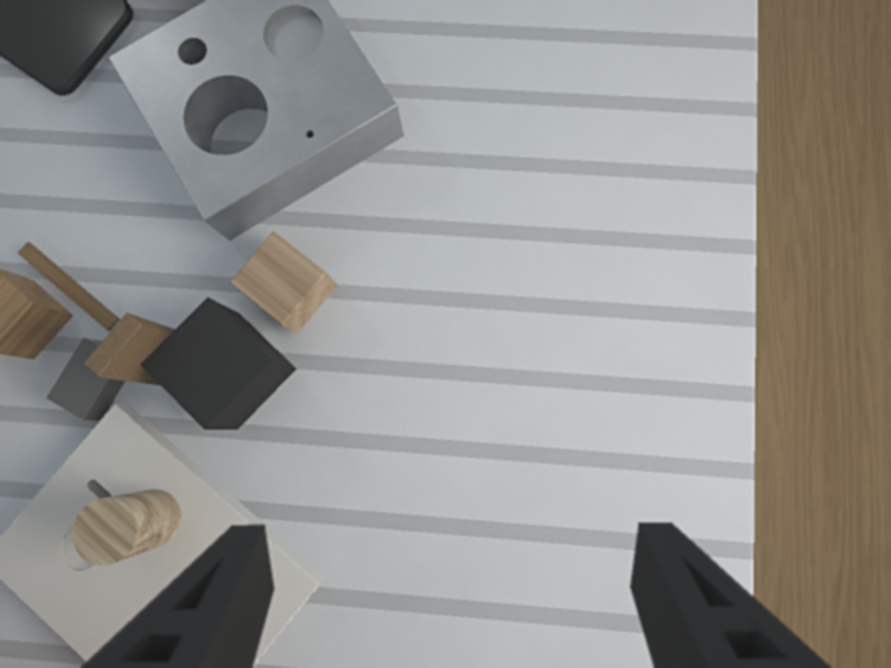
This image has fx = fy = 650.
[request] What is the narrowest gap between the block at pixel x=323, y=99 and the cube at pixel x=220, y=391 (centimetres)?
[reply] About 4.4 centimeters
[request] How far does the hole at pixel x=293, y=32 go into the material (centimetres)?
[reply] About 0.6 centimeters
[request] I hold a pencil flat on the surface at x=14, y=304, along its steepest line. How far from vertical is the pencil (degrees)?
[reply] About 90 deg
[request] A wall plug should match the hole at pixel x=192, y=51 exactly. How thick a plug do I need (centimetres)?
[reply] About 1.7 centimeters
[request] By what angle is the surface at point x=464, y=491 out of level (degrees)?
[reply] About 0 deg
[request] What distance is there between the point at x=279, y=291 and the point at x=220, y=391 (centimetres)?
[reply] About 6.1 centimeters
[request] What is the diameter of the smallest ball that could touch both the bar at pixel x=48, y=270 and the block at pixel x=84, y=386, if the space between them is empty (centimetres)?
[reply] About 0.8 centimeters
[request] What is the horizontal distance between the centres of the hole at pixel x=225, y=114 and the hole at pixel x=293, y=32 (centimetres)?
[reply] About 6.0 centimeters
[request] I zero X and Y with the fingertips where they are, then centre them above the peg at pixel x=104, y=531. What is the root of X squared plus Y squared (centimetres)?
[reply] About 16.9 centimeters
